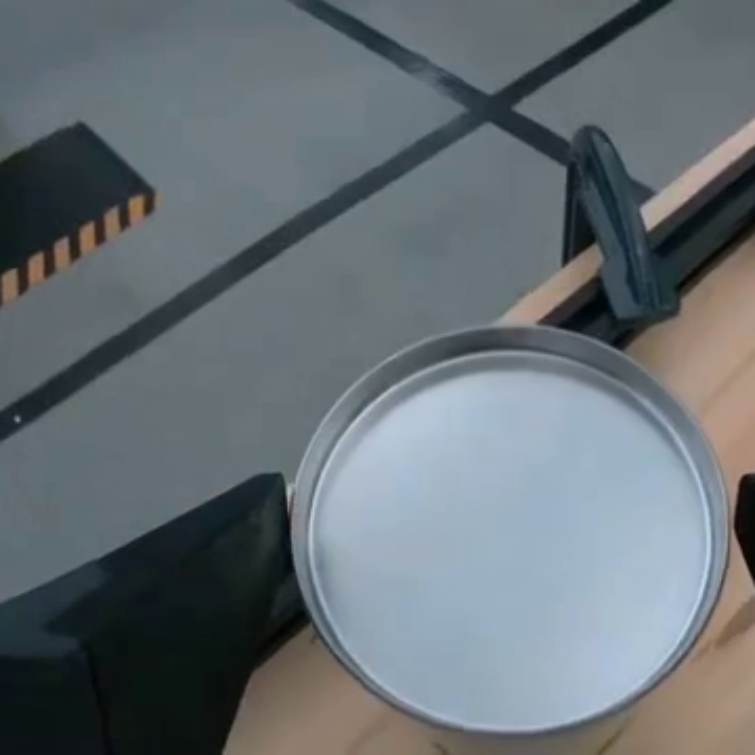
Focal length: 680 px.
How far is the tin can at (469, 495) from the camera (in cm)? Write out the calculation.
Physical size ≈ 6.8 cm
Edges: (351, 387), (665, 675)
Size in the image = √((665 − 351)² + (675 − 387)²) = 426 px
Depth = focal length × physical size ÷ size in the image = 680 × 6.8 ÷ 426 = 10.9 cm
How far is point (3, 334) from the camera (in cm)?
145.9
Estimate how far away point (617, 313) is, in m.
0.224
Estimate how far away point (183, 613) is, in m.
0.072
